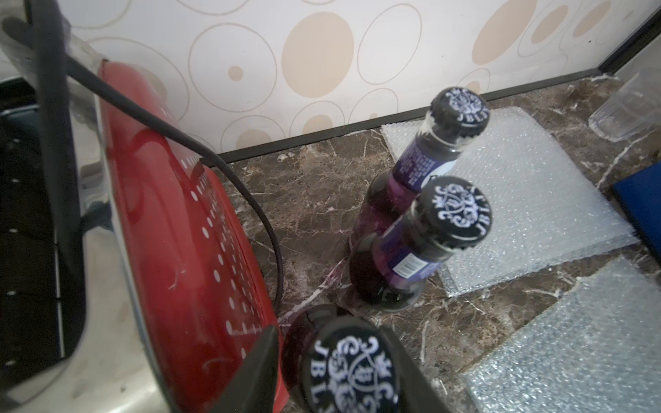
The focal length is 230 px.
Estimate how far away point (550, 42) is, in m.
0.457
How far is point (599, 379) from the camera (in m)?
0.254
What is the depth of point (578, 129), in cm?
44.2
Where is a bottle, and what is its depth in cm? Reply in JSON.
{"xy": [444, 224], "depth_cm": 8.2}
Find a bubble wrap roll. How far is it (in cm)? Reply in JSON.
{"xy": [556, 222], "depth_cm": 33.4}
